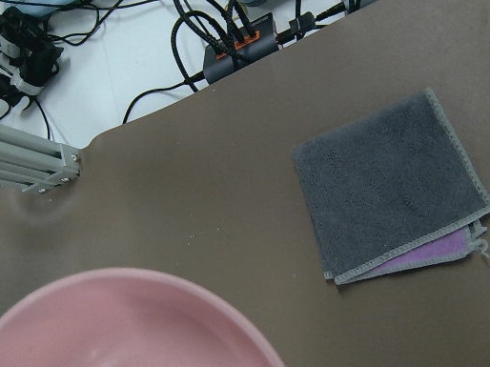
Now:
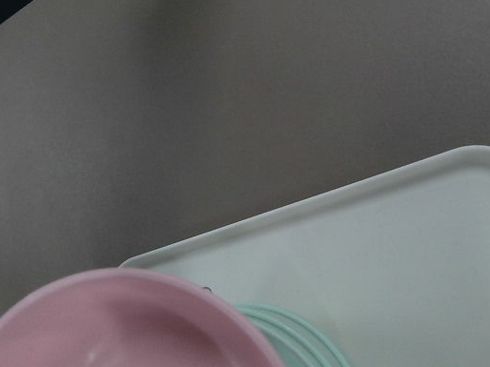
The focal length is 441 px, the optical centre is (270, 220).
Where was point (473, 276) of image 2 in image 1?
out of view
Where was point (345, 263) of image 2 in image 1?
out of view
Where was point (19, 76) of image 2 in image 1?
out of view
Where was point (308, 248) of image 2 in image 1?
out of view
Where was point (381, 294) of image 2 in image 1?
out of view
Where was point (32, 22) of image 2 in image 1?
out of view
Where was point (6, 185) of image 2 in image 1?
out of view
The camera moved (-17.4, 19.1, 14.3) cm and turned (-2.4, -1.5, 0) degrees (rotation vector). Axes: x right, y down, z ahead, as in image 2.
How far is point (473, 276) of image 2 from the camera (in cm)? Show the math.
In image 1: out of view, so can't triangulate
Depth ≈ 25.3 cm
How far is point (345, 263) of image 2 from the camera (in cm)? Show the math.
In image 1: out of view, so can't triangulate
Depth ≈ 28.3 cm
